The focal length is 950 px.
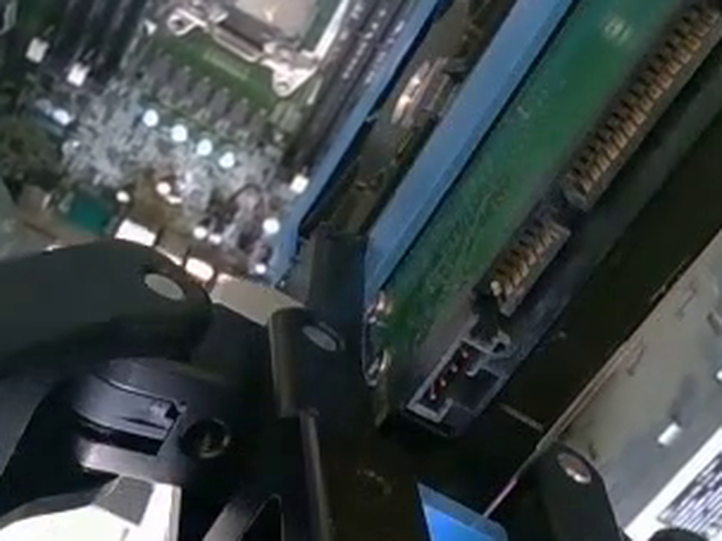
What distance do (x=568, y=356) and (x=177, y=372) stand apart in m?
0.05

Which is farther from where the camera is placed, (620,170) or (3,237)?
(3,237)

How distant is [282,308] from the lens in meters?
0.12

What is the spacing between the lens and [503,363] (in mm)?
123

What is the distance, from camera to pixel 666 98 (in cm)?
11.1

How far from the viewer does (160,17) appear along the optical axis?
45.8cm

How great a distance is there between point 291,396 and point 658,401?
35.7 centimetres

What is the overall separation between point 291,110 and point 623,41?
0.37 meters

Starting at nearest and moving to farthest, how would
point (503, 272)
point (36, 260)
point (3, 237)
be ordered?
point (36, 260)
point (503, 272)
point (3, 237)

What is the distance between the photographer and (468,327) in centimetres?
12.3

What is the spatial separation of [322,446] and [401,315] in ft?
0.16

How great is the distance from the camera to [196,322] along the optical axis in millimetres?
111

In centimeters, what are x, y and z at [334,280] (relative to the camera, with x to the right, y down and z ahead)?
(-0.4, 0.2, 14.0)

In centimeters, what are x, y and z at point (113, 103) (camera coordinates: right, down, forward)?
(-12.2, -8.1, 47.6)

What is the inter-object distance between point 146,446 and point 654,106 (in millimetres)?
71

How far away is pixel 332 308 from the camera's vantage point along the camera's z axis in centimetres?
13.1

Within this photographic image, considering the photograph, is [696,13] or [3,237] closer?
[696,13]

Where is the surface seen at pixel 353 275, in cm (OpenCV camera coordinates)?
(-0.1, 0.1, 14.2)

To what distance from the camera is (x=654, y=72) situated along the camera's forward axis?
0.11m

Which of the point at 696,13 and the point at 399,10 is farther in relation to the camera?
the point at 399,10

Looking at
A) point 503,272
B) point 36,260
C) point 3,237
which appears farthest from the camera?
point 3,237

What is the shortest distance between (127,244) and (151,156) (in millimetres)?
386

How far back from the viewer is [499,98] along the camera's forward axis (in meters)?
0.14
